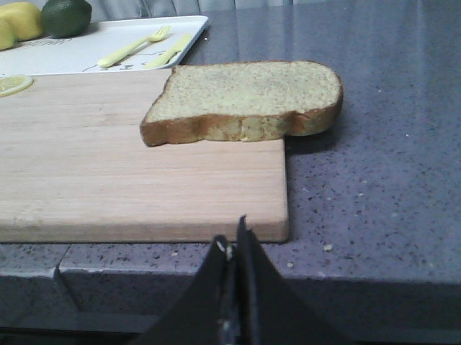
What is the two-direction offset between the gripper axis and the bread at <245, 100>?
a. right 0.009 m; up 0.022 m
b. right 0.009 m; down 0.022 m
a
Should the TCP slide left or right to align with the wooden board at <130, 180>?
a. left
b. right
a
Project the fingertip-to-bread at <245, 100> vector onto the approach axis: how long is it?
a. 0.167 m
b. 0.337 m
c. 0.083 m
a
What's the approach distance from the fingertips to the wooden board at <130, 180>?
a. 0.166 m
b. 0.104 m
b
